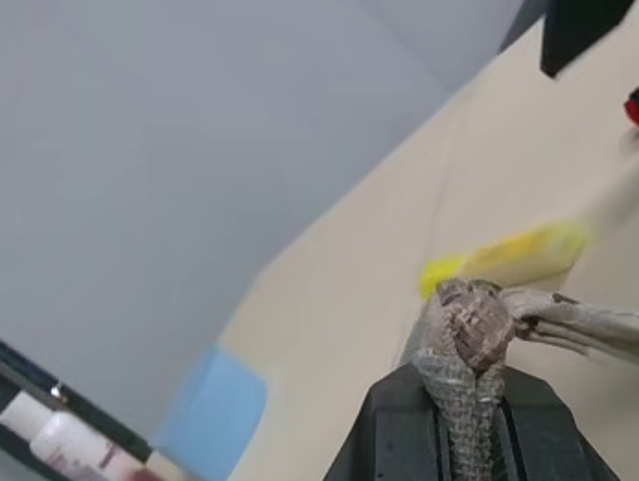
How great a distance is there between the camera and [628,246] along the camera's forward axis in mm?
285

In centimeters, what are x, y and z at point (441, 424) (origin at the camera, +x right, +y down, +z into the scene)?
(1.3, 2.0, 7.5)

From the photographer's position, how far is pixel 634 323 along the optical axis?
3.93 inches

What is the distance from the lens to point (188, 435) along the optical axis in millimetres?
515

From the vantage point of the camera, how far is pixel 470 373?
0.265 ft

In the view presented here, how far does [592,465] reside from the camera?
6.9 cm

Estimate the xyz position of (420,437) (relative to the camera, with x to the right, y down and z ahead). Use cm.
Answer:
(1.0, 2.0, 7.3)

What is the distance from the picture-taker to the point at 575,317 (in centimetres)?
9.9

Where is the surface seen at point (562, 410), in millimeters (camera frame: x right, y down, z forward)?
(27, 19, 77)

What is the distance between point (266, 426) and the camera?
0.529 m

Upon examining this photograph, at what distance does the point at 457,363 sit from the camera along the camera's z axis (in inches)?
3.21

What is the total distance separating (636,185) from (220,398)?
0.344 metres

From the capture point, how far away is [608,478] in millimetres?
68
